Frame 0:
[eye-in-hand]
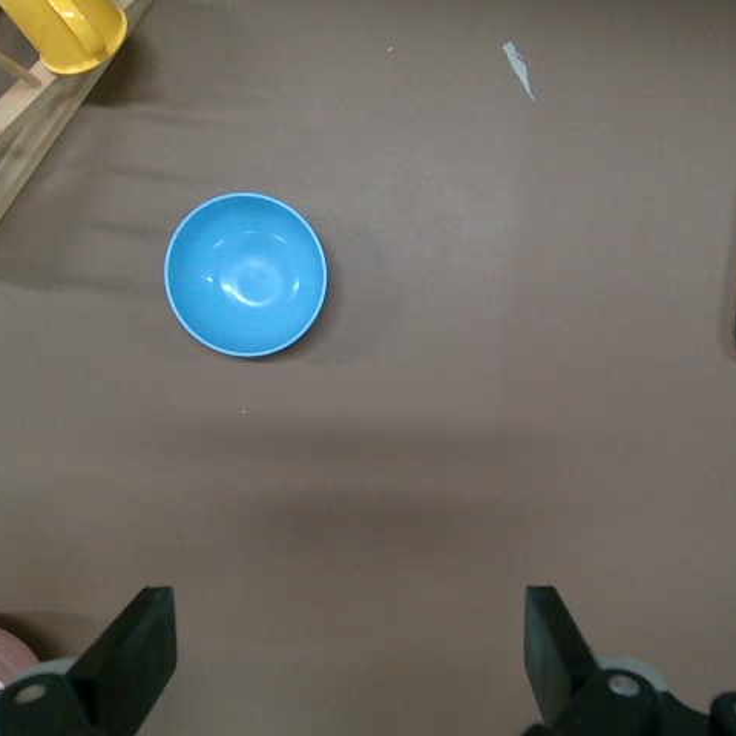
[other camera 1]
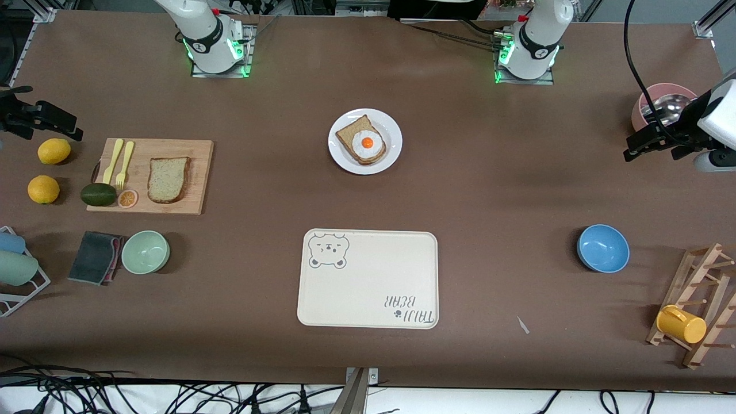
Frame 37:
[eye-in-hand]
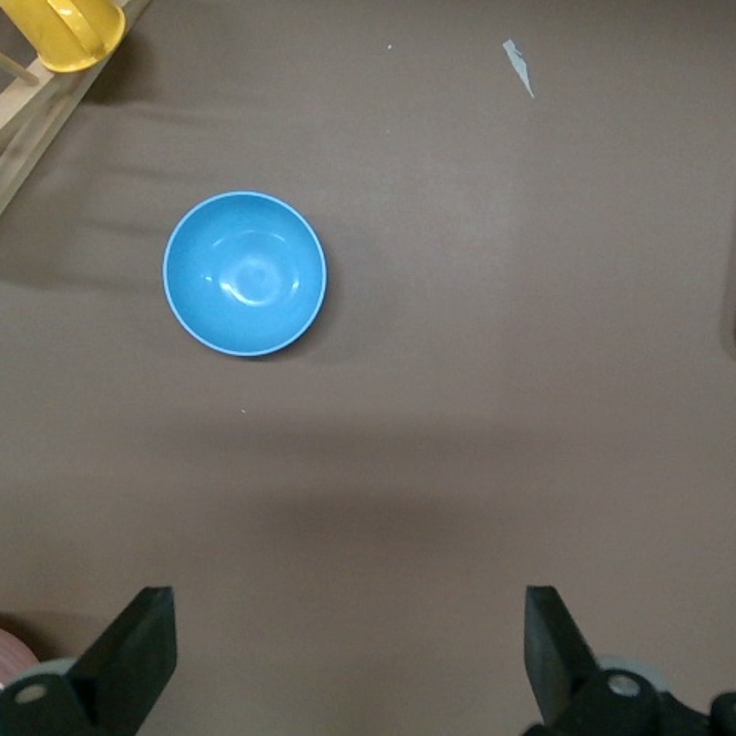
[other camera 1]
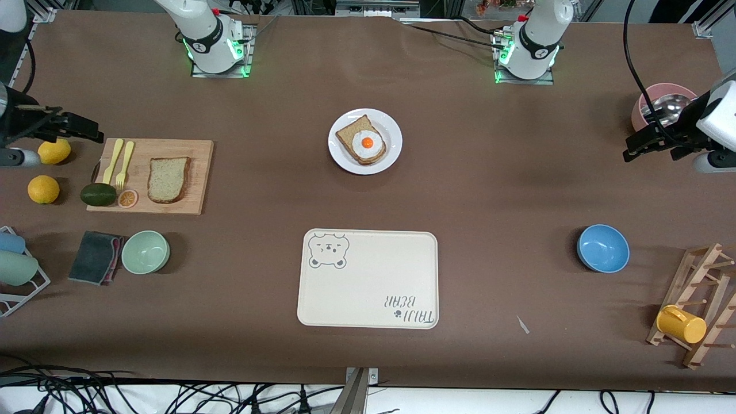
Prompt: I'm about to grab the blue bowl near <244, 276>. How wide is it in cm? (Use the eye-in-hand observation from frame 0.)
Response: 13.7 centimetres

